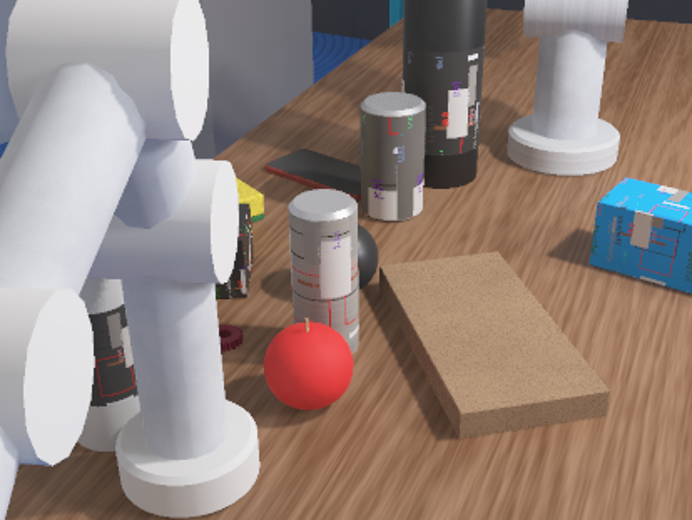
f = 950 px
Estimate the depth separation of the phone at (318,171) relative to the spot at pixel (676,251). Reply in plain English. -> Relative to the camera, the phone at (318,171) is deeper than the spot at pixel (676,251) by 9.8 in.
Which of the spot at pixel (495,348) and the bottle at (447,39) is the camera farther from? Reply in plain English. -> Of the spot at pixel (495,348) and the bottle at (447,39), the camera is farther from the bottle at (447,39).
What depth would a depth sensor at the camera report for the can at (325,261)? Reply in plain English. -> The can at (325,261) lies at roughly 28.2 in from the camera.
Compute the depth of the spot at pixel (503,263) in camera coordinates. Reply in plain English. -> The spot at pixel (503,263) lies at roughly 34.0 in from the camera.
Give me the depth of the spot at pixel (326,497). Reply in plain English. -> From where the picture was taken, the spot at pixel (326,497) is about 24.7 in away.
